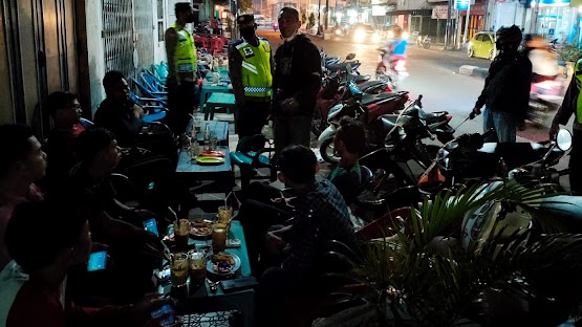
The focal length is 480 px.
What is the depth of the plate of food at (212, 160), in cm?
479.1
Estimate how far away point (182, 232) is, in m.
3.021
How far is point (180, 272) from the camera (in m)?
2.619
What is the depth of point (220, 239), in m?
3.018
